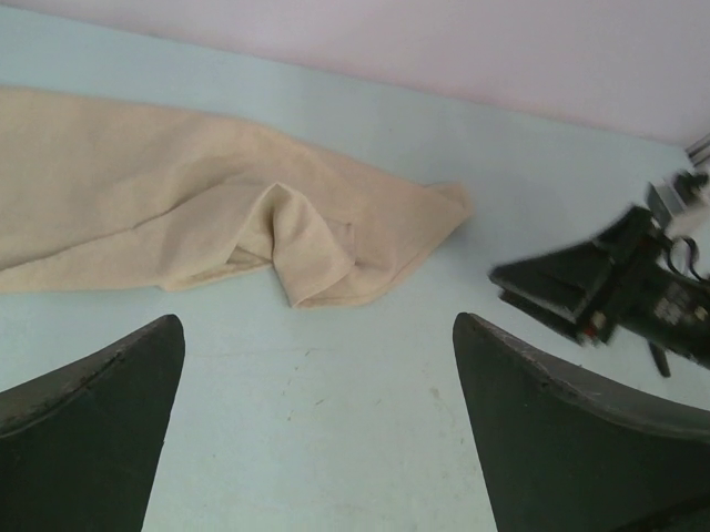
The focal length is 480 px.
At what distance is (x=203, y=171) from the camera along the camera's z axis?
1.656 feet

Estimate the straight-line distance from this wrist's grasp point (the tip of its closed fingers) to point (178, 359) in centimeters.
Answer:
4.4

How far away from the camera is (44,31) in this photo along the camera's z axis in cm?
51.4

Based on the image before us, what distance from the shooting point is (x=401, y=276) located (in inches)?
21.28

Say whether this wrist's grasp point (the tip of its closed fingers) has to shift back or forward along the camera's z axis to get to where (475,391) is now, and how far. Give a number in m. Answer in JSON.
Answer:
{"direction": "back", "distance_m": 0.018}

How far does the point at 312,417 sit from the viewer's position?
0.433 meters

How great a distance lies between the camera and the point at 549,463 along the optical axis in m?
0.090

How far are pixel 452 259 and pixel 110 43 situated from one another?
18.88 inches

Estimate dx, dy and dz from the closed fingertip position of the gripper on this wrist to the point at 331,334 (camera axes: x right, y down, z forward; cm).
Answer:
(-1.2, 5.0, 32.8)

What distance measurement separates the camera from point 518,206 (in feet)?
2.192

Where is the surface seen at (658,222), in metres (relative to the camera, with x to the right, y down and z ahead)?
(0.253, -0.037, 0.417)

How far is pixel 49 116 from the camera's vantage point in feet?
1.533

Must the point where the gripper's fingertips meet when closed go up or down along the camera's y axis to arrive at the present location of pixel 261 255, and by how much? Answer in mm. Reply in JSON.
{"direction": "up", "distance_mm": 29}

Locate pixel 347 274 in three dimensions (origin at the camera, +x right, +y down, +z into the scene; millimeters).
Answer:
(-9, 9, 511)

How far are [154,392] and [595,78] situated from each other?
2.608 ft

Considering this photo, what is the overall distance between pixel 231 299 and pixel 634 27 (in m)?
0.636

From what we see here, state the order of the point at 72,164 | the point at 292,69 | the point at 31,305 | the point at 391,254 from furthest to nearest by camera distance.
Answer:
1. the point at 292,69
2. the point at 391,254
3. the point at 72,164
4. the point at 31,305

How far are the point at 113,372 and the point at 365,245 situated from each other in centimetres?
45.3

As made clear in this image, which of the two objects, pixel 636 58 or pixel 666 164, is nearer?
pixel 636 58

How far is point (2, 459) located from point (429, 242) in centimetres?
53.6

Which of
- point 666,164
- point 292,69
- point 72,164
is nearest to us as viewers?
point 72,164

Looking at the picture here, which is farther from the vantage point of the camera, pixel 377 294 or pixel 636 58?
pixel 636 58

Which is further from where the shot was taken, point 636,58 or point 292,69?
point 636,58

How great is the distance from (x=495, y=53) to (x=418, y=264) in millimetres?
330

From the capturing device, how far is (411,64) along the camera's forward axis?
664 millimetres

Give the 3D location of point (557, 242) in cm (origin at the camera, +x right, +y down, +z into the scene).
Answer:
(27.1, -3.2, 66.3)

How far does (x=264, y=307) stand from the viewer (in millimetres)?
463
